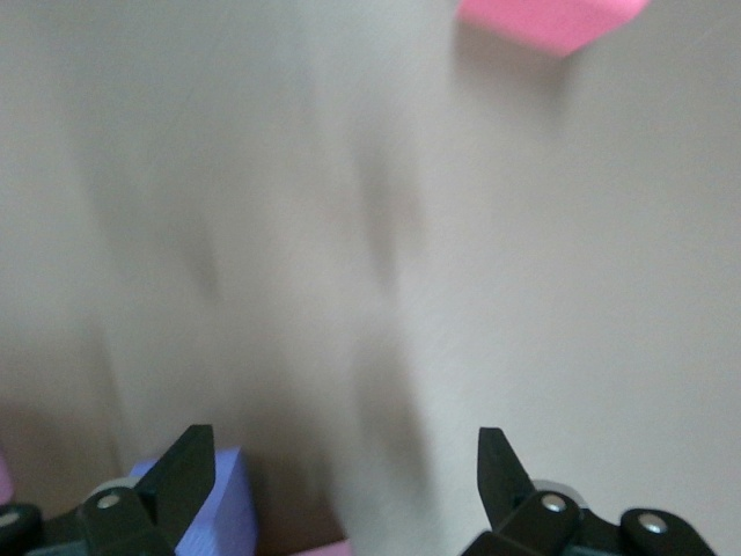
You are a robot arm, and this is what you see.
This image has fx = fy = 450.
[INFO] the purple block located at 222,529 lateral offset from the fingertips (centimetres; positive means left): 6.1
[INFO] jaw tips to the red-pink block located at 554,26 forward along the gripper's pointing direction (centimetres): 5.1
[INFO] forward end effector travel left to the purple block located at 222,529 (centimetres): 3.9
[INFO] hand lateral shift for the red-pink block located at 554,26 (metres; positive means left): -0.091
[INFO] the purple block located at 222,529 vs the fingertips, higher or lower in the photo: lower
